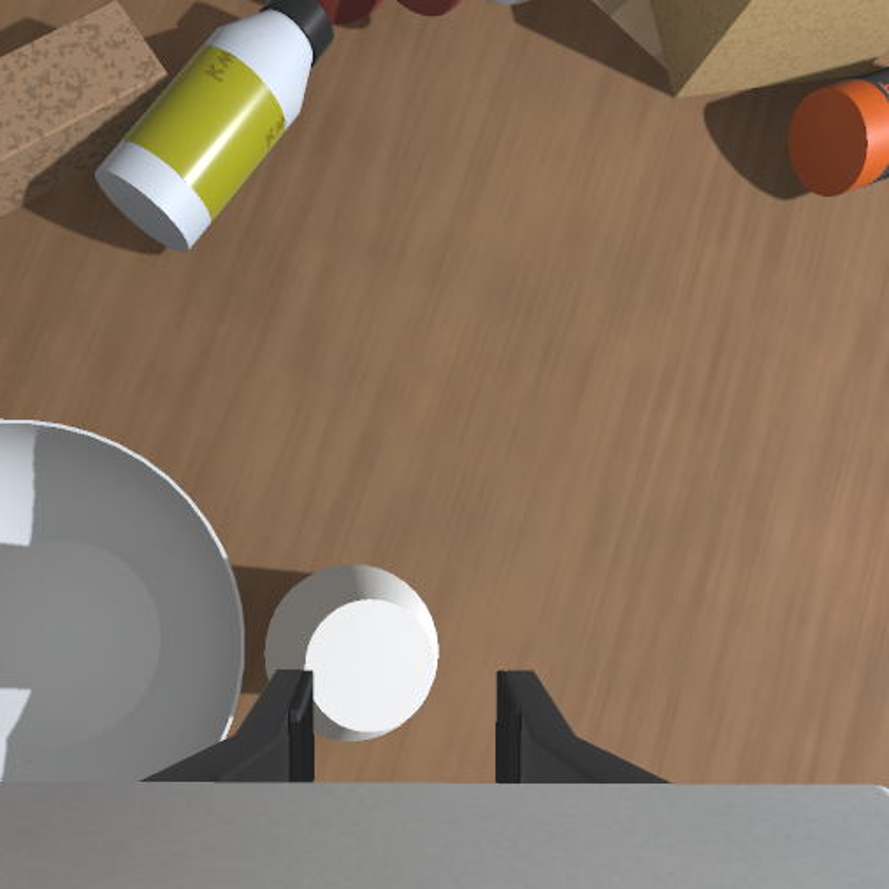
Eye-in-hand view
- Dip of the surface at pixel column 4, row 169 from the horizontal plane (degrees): 89
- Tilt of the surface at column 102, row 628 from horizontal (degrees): 0
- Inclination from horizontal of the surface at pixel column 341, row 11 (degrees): 86
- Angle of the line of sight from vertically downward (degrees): 15
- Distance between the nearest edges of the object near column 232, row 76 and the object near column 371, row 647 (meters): 0.14
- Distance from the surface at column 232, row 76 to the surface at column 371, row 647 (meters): 0.25
